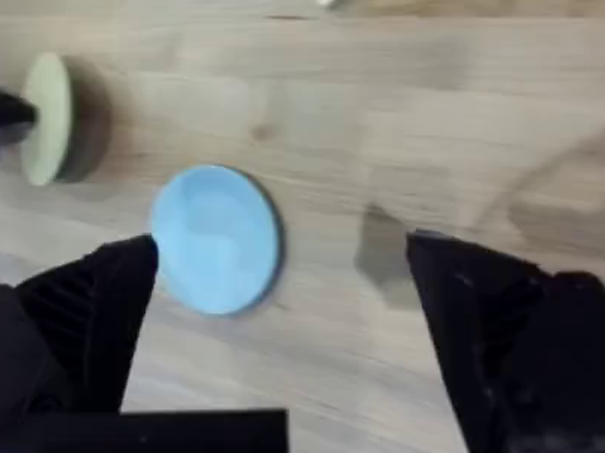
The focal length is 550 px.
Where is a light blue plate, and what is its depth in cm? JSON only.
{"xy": [216, 239], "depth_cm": 42.4}
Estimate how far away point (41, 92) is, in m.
0.487
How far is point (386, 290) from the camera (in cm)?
37.1
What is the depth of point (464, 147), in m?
0.347
